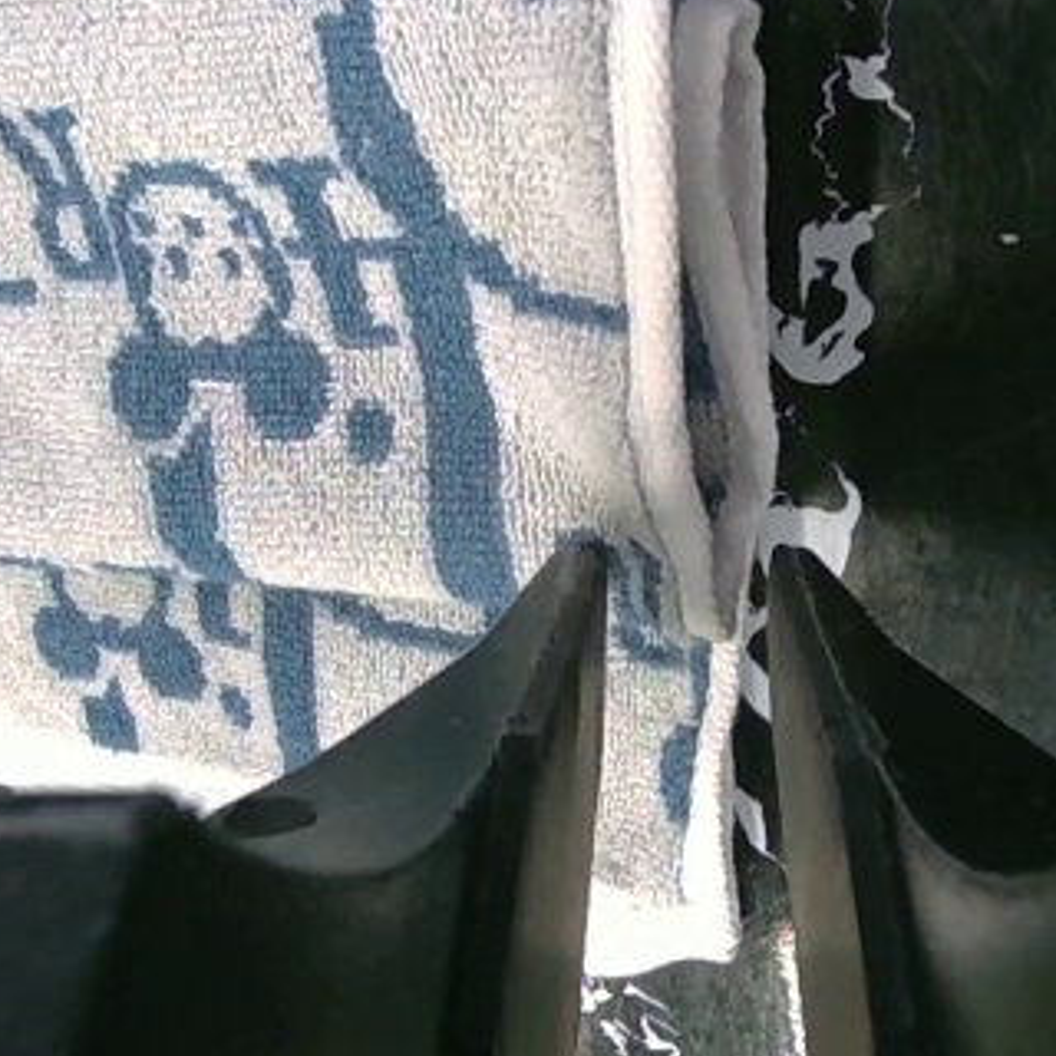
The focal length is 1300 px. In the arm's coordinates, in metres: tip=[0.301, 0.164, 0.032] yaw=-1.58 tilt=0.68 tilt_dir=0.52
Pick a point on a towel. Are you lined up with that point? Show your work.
Towel: pixel (199, 166)
Going straight down, the gripper lands at: (684, 578)
Offset right in the picture ≈ -0.058 m
Offset up in the picture ≈ 0.045 m
Picture right, in the arm's axes = (cos(yaw), sin(yaw)) = (cos(-1.58), sin(-1.58)) = (-0.009, -1.000)
Picture up, in the arm's axes = (-sin(yaw), cos(yaw)) = (1.000, -0.009)
Move = offset right · picture right + offset up · picture up = -0.058 · (-0.009, -1.000) + 0.045 · (1.000, -0.009) = (0.046, 0.058) m
Target = tip + move = (0.301, 0.164) + (0.046, 0.058) = (0.347, 0.222) m
Length of the move = √(0.046² + 0.058²) = 0.074 m
Lined up (within 0.02 m)? 0.074 ≥ 0.02, so no
